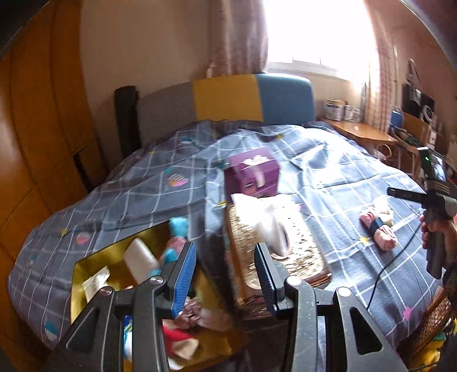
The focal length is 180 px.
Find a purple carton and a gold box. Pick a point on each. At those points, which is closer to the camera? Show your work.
Purple carton: pixel (253, 172), depth ≈ 31.2 cm
Gold box: pixel (216, 346), depth ≈ 18.9 cm
Depths: 18.9 < 31.2
Answer: gold box
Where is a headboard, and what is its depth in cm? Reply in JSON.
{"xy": [270, 98], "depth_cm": 89.0}
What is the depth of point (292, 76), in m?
0.859
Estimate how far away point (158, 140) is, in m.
0.952
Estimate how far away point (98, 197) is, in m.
0.573
